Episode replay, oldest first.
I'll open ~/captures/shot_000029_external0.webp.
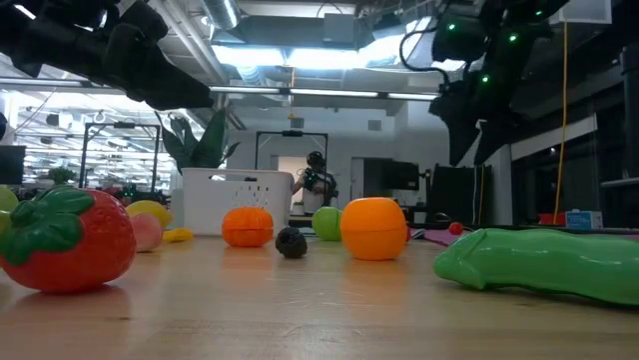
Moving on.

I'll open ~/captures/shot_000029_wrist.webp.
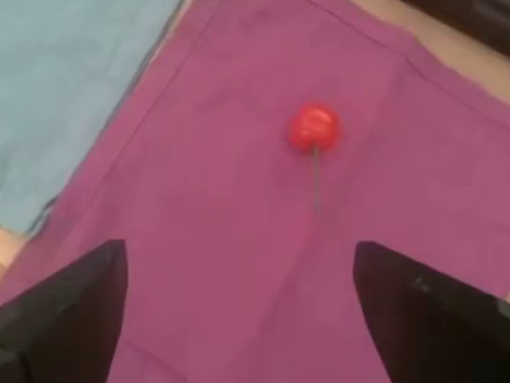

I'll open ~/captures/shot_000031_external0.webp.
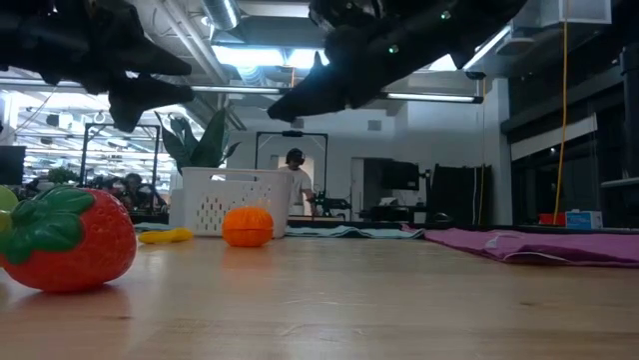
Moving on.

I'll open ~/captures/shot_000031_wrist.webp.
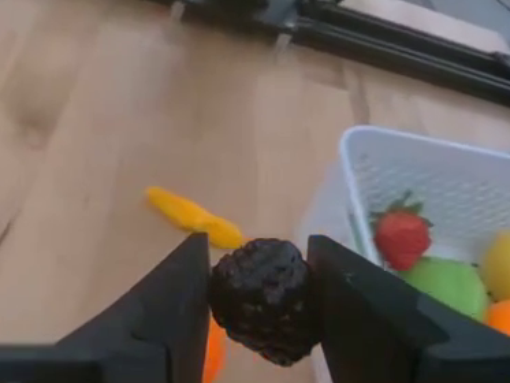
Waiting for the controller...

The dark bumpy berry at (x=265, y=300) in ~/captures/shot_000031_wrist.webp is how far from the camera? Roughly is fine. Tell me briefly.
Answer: Roughly 9 cm.
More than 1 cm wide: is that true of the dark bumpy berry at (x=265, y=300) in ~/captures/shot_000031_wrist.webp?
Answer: yes
